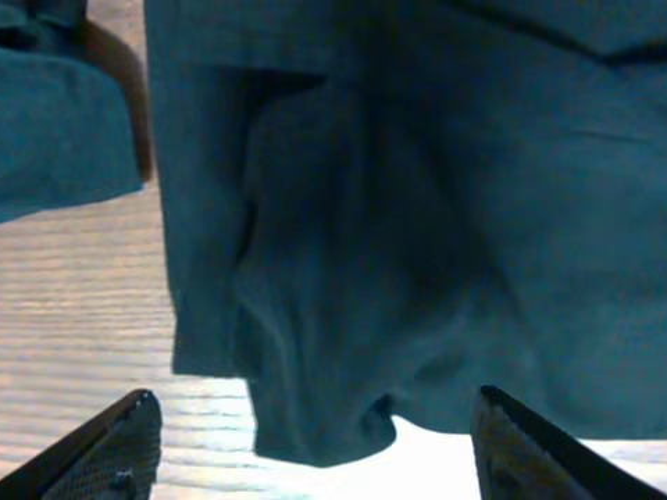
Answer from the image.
Between the spot at (63,402) and the spot at (477,122), the lens is nearest to the spot at (477,122).
The camera sees the spot at (343,290) at a depth of 6.1in.
From the spot at (549,196) to the spot at (485,202) it is 0.8in.
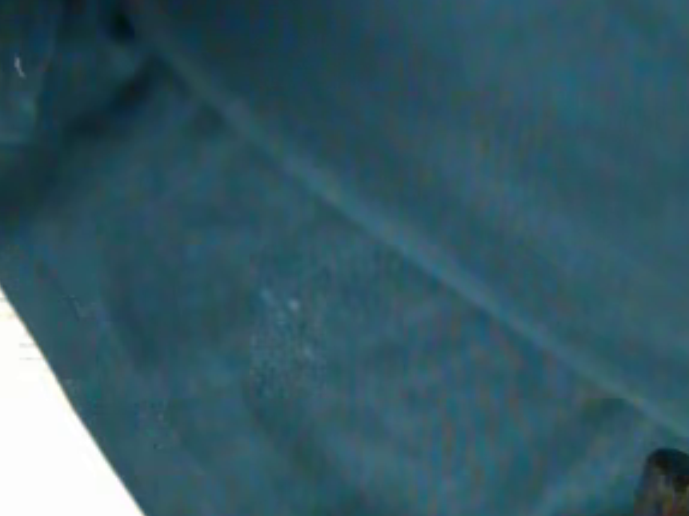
The camera sees the spot at (262,270) at a depth of 8.7in.
From the spot at (610,104) to the spot at (510,85) it is 1.4in.
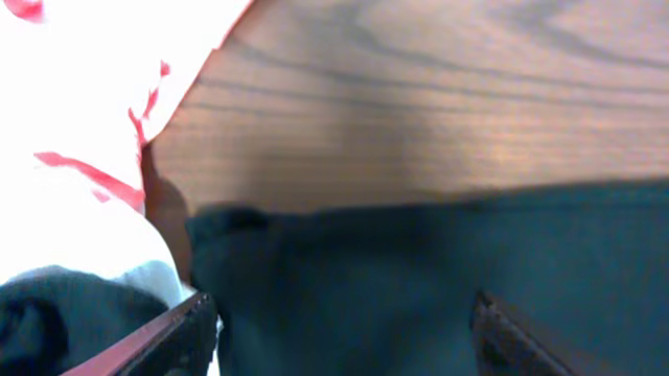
The camera sees the spot at (407,138) at a depth of 7.1in.
From the spot at (250,166) to the spot at (383,203) it is 2.8in.
